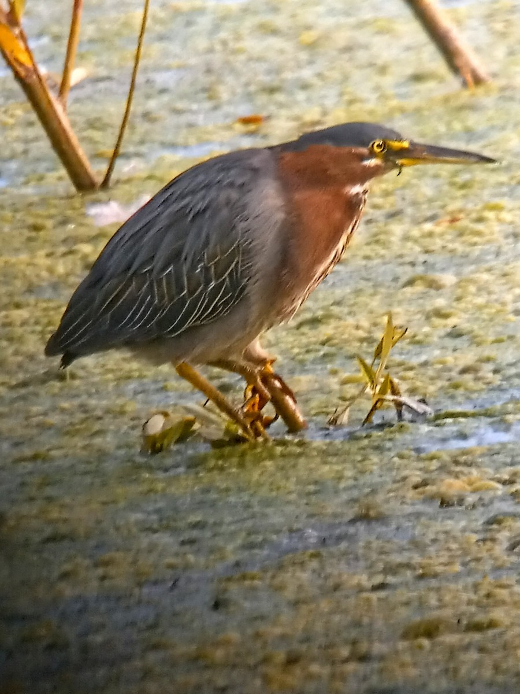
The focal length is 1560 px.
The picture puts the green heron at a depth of 37.0 inches.
